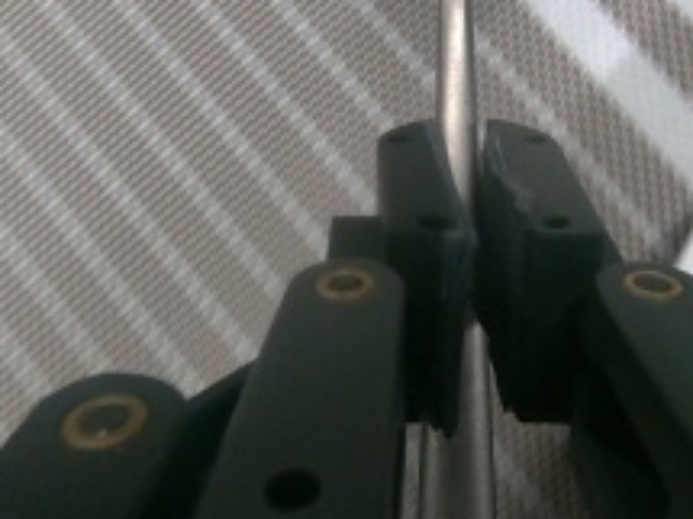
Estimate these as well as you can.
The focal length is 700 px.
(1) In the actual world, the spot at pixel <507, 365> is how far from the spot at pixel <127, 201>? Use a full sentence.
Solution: In the real scene, the spot at pixel <507, 365> and the spot at pixel <127, 201> are separated by 9.6 cm, point to point.
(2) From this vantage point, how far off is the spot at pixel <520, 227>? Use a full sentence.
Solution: Seen from the camera, the spot at pixel <520, 227> lies at a depth of 8.4 cm.
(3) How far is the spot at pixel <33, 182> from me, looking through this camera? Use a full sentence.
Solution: The camera sees the spot at pixel <33, 182> at a depth of 15.6 cm.
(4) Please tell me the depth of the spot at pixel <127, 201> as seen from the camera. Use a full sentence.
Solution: The spot at pixel <127, 201> is at a depth of 15.2 cm.
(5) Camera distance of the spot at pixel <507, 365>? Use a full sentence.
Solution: From where the picture was taken, the spot at pixel <507, 365> is about 8.7 cm away.
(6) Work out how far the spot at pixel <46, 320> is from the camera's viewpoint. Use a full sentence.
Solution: In camera coordinates, the spot at pixel <46, 320> has a depth of 15.2 cm.
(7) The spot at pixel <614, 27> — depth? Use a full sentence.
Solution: In this image, the depth of the spot at pixel <614, 27> is roughly 13.7 cm.
